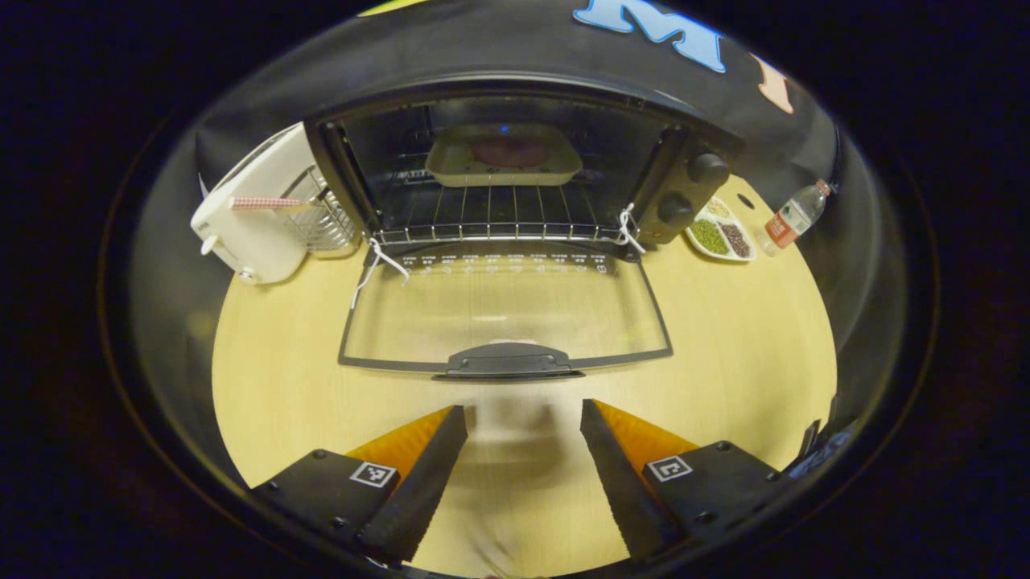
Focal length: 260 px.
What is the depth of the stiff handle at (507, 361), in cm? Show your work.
Physical size ≈ 9.6 cm
Edge pixels: (448, 361), (570, 361)
Apparent size = 570 - 448 = 122 px
Distance = focal length · physical size / apparent size = 260 · 9.6 / 122 = 20.5 cm
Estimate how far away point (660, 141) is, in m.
0.14
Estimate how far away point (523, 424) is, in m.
0.19
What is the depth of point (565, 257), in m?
0.27
